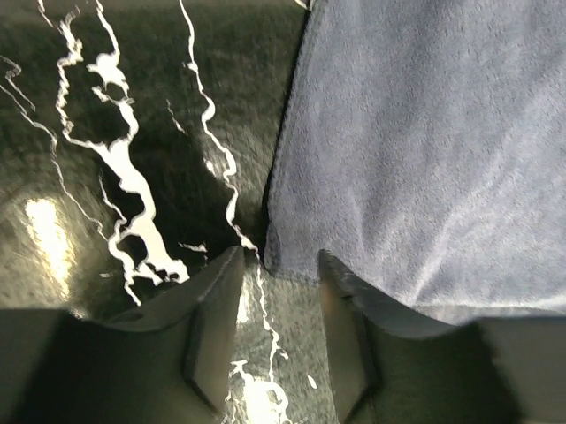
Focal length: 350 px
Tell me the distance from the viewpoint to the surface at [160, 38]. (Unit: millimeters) Depth: 122 mm.
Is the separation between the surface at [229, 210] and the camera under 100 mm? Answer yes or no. No
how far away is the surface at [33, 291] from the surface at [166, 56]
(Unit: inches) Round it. ~4 in
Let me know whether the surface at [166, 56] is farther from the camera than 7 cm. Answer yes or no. Yes
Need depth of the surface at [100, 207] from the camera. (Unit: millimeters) The surface at [100, 207] sits about 126 mm away.
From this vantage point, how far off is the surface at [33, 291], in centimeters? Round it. The depth is 12 cm.
